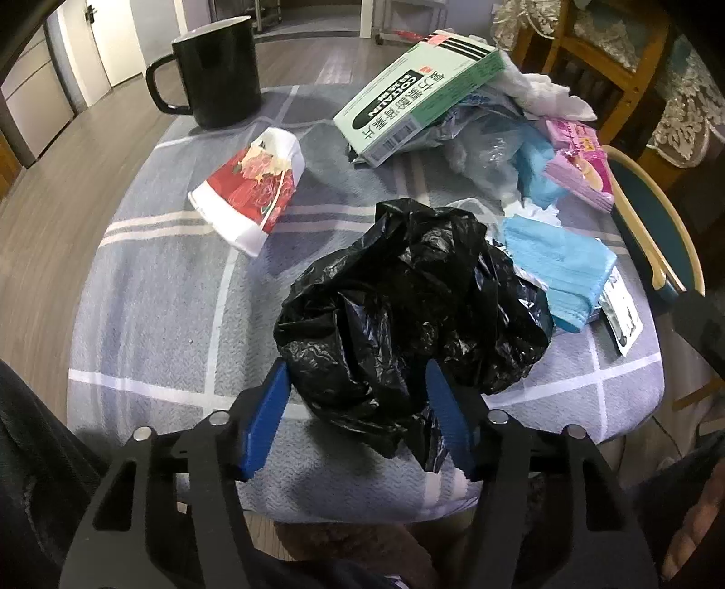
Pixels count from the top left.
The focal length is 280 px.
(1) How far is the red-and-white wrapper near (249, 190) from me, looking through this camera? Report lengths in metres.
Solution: I'd estimate 0.154m.
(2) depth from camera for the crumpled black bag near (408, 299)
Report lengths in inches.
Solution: Approximately 3.9in.
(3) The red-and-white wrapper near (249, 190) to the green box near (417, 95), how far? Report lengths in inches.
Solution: About 4.9in, straight-line.
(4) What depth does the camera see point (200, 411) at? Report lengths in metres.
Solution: Somewhere near 0.118m.
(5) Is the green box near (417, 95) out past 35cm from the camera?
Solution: no
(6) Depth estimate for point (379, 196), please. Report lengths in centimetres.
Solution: It's 18.8cm away.
